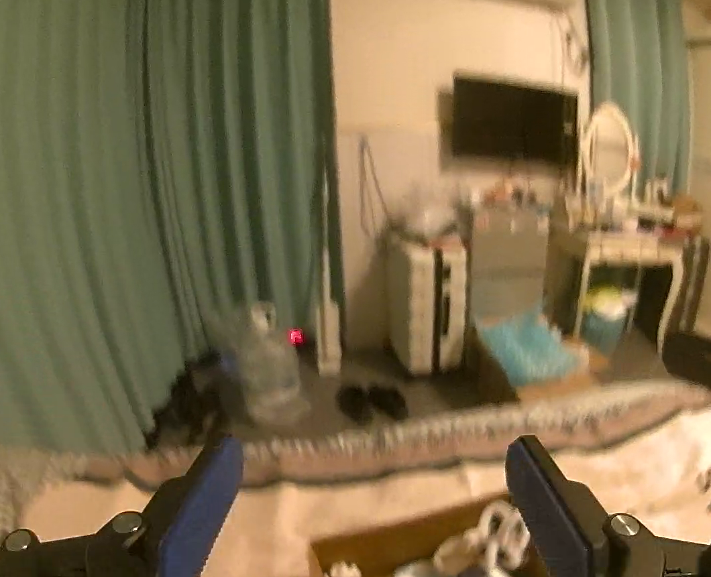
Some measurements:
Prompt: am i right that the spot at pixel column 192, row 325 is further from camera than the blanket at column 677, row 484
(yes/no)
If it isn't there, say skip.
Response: Yes.

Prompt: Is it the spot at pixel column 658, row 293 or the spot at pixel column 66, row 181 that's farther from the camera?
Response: spot at pixel column 658, row 293

